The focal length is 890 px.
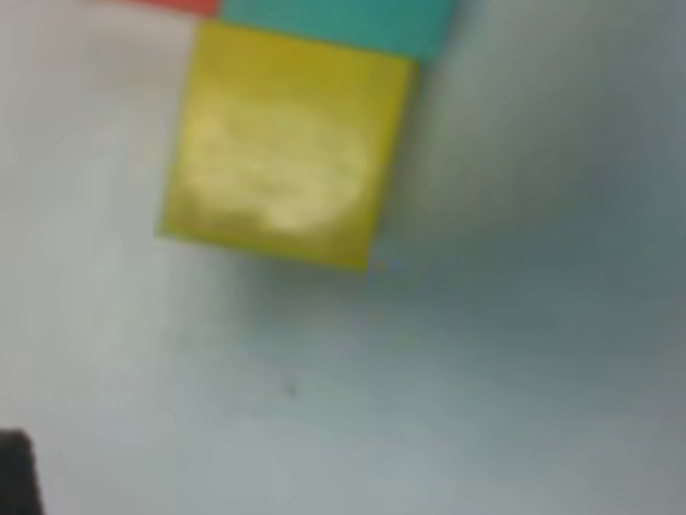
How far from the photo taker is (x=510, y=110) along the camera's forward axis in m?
0.20

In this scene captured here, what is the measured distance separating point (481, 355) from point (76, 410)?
10.1 cm

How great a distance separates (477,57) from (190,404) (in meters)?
0.11

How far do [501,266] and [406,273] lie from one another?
23mm

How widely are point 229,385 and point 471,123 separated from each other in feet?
0.28

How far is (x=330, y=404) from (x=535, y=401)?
50 mm

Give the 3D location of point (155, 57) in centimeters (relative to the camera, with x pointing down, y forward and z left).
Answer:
(-4.7, 20.9, 4.4)

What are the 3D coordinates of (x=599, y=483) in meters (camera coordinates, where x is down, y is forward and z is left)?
(0.054, 0.217, -0.062)

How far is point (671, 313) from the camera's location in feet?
0.69

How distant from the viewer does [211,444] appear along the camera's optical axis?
0.733 feet

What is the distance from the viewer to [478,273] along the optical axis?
211 millimetres

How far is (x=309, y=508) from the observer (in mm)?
224

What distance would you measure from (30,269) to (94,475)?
5.4 centimetres

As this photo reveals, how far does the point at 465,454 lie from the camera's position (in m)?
0.22

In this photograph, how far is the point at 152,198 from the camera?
215mm

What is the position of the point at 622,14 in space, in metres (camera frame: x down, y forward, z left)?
(-0.054, 0.199, -0.063)

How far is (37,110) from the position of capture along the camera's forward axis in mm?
214

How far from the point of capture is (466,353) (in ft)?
0.70
